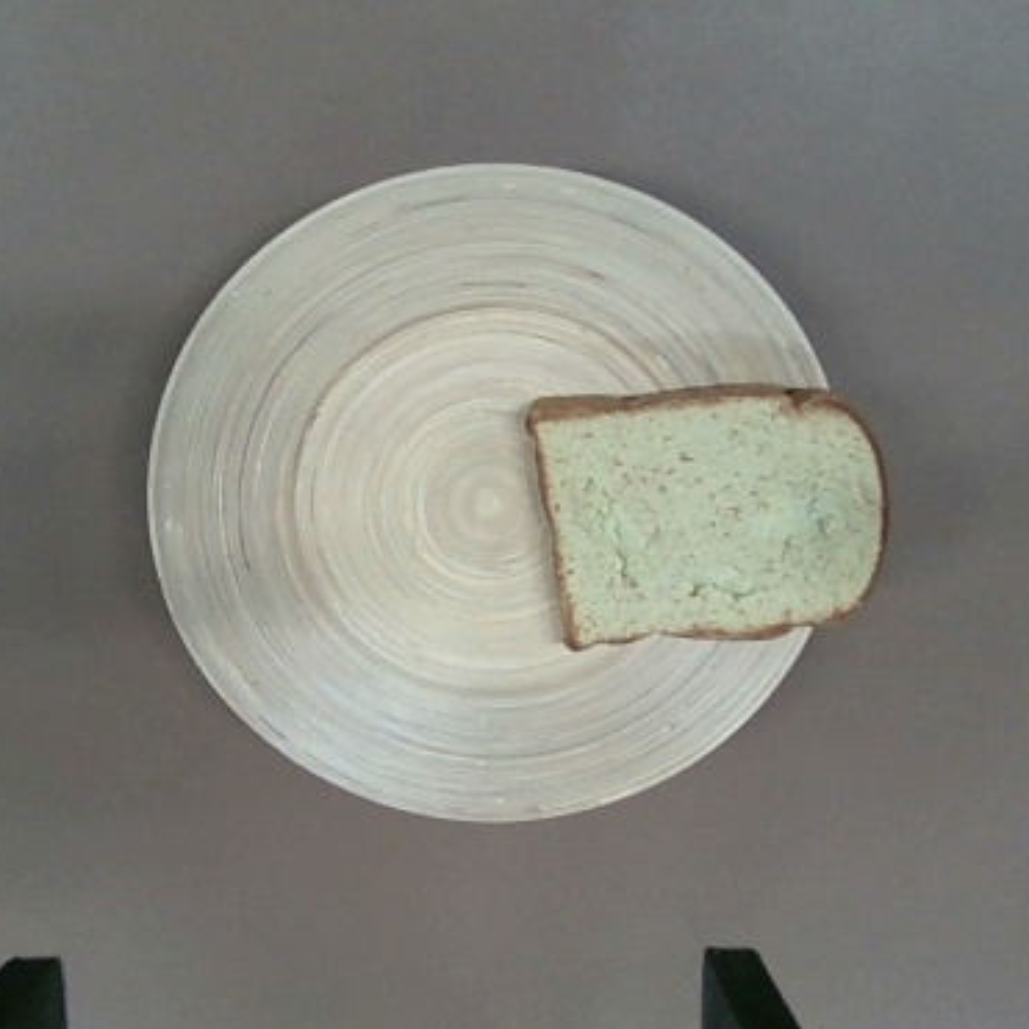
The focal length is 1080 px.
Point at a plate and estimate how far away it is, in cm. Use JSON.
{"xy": [348, 525], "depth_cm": 49.8}
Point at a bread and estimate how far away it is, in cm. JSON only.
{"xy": [716, 511], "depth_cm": 45.6}
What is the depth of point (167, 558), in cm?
48.0
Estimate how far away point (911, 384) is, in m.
0.486
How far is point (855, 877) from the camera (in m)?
0.585
